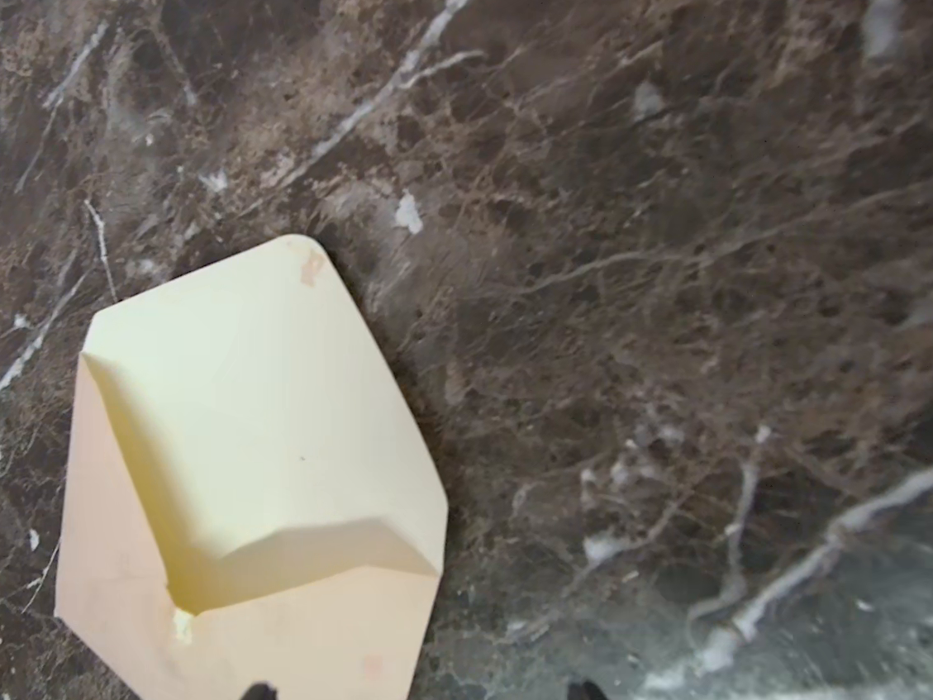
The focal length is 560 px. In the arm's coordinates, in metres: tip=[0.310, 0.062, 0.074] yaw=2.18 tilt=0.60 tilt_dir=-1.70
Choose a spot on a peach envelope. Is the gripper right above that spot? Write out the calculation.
Peach envelope: at (254, 537)
Where the gripper would land: (518, 530)
Error right in the picture ≈ -0.081 m
Error up in the picture ≈ -0.011 m
Picture right, in the arm's axes = (cos(yaw), sin(yaw)) = (cos(2.18), sin(2.18)) = (-0.572, 0.820)
Picture up, in the arm's axes = (-sin(yaw), cos(yaw)) = (-0.820, -0.572)
Move = error right × picture right + error up × picture up = -0.081 × (-0.572, 0.820) + (-0.011) × (-0.820, -0.572) = (0.055, -0.060) m
Goal = tip + move = (0.310, 0.062) + (0.055, -0.060) = (0.365, 0.002) m
Distance to move = √(0.055² + (-0.060)²) = 0.081 m
Lined up (within 0.02 m)? 0.081 ≥ 0.02, so no
